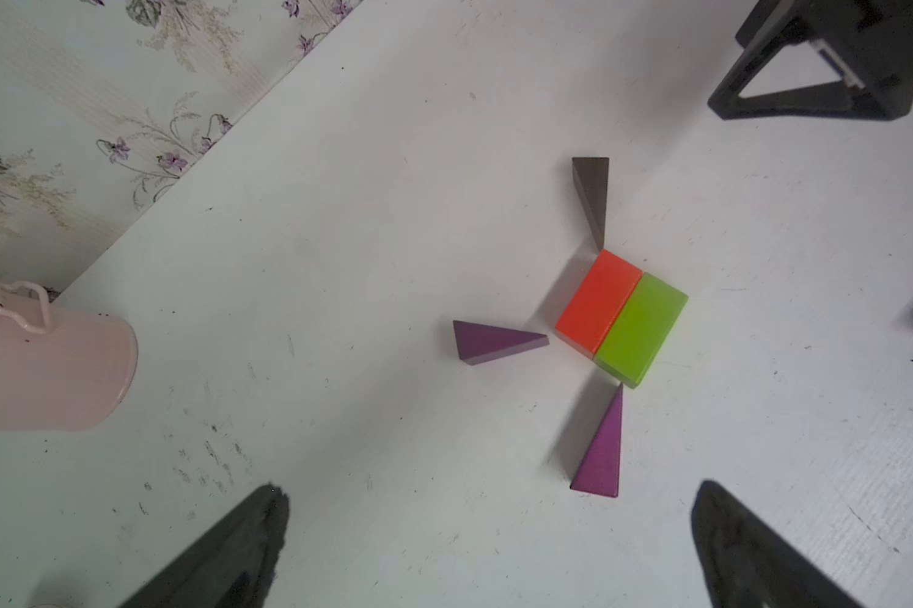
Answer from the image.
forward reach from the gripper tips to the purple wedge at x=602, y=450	10.4 centimetres.
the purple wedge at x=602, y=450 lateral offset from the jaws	6.4 centimetres to the right.
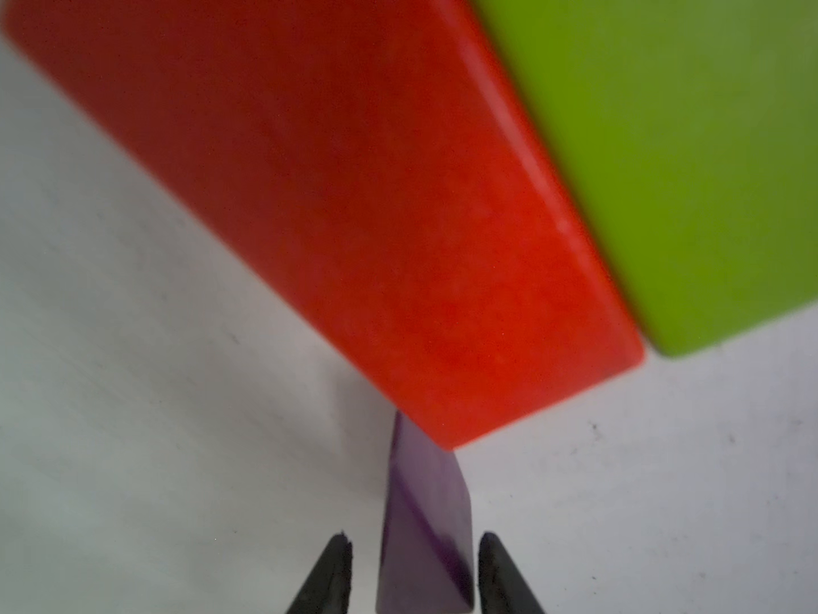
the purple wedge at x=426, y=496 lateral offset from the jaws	0.2 centimetres to the right.
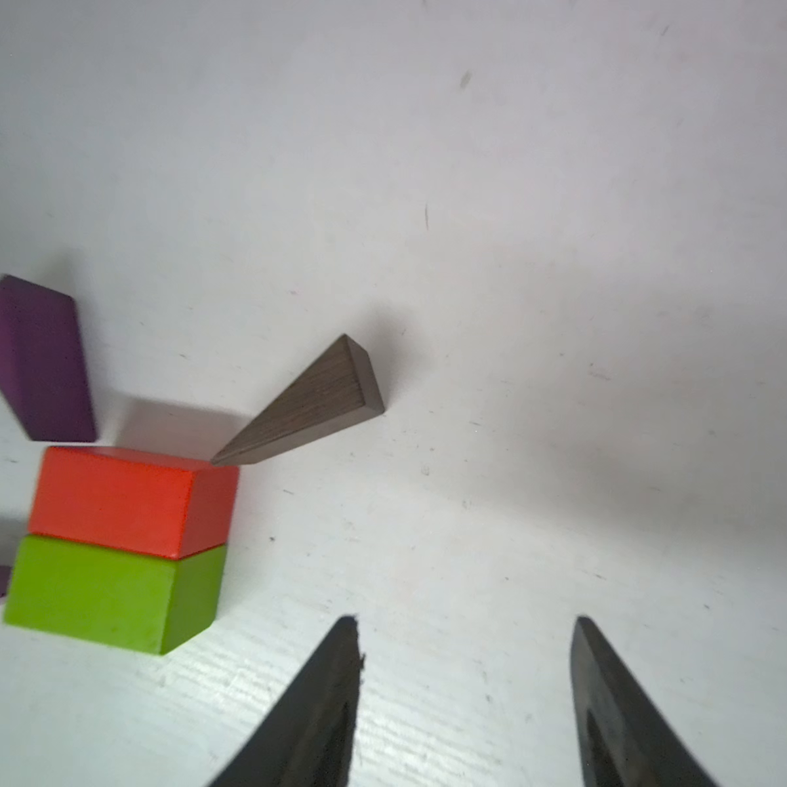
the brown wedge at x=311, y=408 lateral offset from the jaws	5.2 centimetres to the left.
